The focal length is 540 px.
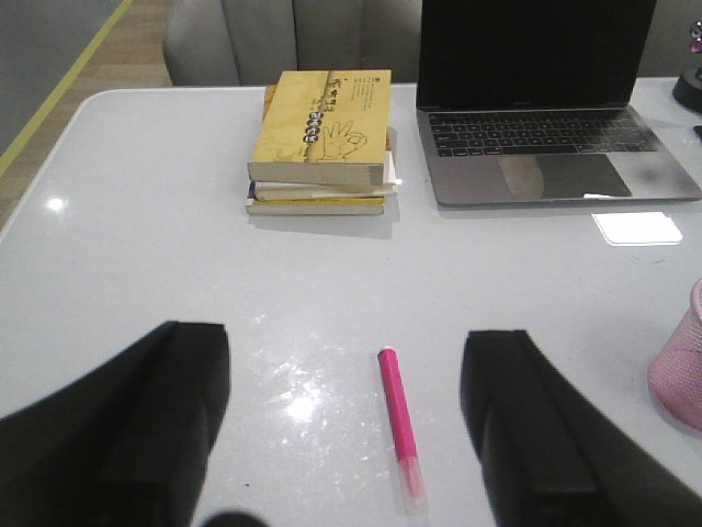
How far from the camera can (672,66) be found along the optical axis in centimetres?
98.5

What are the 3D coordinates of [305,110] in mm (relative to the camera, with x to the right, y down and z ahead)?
(-56, -154, 645)

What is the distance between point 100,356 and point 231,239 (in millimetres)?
171

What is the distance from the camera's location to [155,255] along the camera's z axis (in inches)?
21.90

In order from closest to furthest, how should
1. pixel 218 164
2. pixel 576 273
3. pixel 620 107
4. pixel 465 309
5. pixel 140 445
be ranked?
pixel 140 445
pixel 465 309
pixel 576 273
pixel 218 164
pixel 620 107

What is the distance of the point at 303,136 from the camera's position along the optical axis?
0.603 meters

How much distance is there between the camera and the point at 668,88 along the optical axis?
81.8 centimetres

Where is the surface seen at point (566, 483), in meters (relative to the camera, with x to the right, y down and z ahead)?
(0.028, 0.032, 0.071)

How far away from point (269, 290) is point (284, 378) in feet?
0.327

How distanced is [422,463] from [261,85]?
0.854 meters

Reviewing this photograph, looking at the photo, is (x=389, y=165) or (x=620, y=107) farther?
(x=620, y=107)

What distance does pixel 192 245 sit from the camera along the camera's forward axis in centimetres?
56.6

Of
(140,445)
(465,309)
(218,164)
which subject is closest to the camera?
(140,445)

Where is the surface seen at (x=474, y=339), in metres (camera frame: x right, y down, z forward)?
(0.024, 0.019, 0.104)

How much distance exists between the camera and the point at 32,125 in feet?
7.379

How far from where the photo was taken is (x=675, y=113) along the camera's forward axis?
76.4 cm

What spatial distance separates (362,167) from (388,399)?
9.64 inches

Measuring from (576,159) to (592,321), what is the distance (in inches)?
9.78

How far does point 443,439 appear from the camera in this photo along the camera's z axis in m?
0.411

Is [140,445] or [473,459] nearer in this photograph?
[140,445]

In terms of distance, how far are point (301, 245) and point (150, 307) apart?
158 mm

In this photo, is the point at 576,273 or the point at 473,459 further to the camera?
the point at 576,273

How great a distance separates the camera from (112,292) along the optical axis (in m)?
0.519
